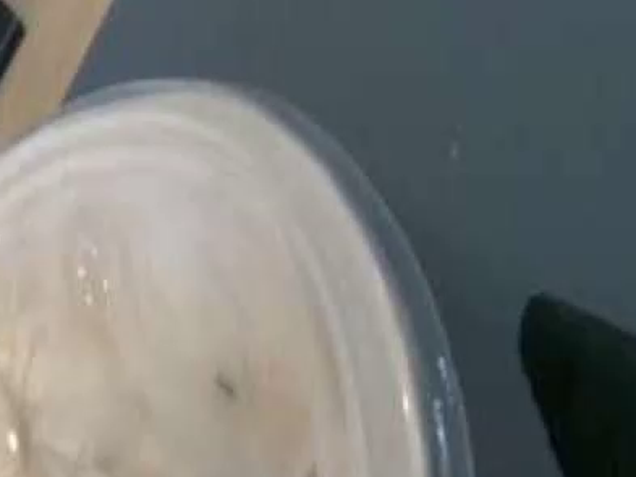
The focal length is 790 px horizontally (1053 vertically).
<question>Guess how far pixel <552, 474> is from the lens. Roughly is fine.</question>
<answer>Depth: 16 cm.</answer>
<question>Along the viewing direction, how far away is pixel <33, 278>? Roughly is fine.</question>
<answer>Somewhere near 20 cm.</answer>
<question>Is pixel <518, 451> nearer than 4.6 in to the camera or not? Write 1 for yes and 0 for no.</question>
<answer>0</answer>
